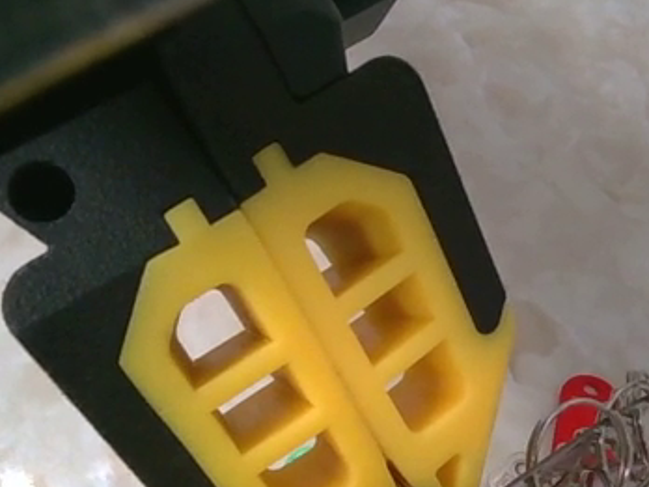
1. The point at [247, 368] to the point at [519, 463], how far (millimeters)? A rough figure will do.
196mm
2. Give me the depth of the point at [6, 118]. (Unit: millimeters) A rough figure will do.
80mm
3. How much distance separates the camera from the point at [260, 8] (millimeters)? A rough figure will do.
82mm
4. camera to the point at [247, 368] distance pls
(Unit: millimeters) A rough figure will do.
89mm
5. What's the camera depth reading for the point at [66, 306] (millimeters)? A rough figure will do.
80mm
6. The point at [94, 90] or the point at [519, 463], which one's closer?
the point at [94, 90]
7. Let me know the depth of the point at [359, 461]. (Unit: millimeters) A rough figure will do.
96mm
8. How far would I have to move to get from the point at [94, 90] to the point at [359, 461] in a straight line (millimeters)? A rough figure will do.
56mm
